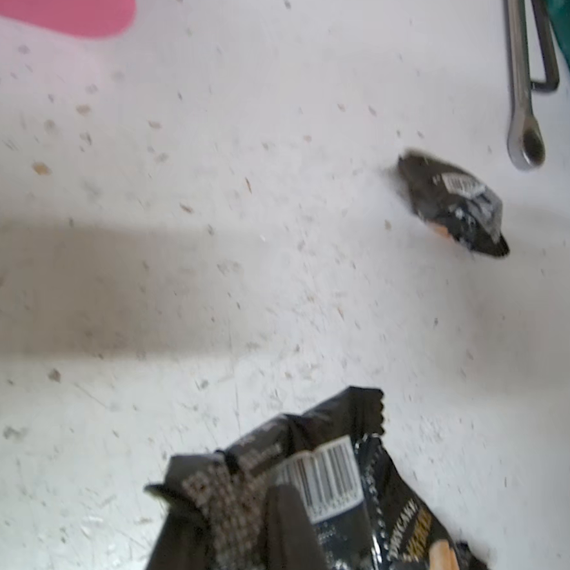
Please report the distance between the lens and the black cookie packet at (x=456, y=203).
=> 25.1 cm
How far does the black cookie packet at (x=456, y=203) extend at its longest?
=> 7.2 cm
